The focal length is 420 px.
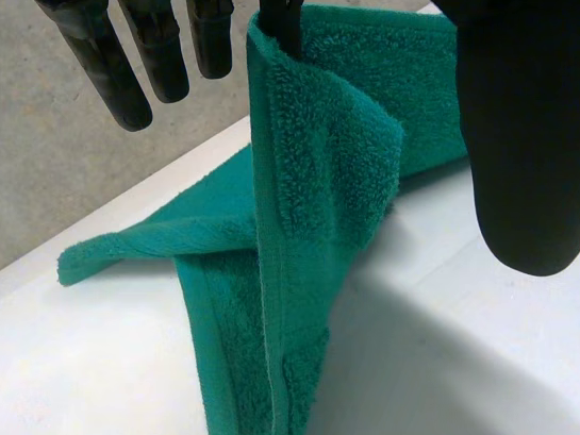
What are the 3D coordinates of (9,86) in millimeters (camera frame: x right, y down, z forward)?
(-380, -177, 557)

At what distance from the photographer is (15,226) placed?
610 mm

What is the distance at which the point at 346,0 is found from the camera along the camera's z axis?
0.691 meters

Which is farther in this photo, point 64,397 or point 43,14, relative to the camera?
point 43,14

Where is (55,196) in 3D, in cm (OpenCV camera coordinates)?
(-34.9, -3.2, 61.9)

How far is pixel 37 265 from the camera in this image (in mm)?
542

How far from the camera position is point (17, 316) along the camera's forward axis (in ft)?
1.323

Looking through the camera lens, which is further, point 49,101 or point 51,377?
point 49,101

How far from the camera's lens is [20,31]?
1.786ft

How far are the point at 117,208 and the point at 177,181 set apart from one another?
98mm

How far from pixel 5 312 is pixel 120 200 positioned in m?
0.230

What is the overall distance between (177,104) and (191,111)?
23 millimetres

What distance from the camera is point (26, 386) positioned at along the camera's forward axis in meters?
0.286

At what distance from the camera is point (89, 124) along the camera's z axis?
60.7 centimetres

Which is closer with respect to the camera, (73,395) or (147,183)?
(73,395)

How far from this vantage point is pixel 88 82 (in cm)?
59.0

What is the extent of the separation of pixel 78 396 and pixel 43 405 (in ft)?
0.093

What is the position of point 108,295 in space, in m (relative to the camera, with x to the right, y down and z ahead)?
(-0.149, 0.064, 0.343)

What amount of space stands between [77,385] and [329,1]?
657 millimetres

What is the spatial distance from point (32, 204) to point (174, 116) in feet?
0.803

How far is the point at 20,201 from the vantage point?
0.604 meters
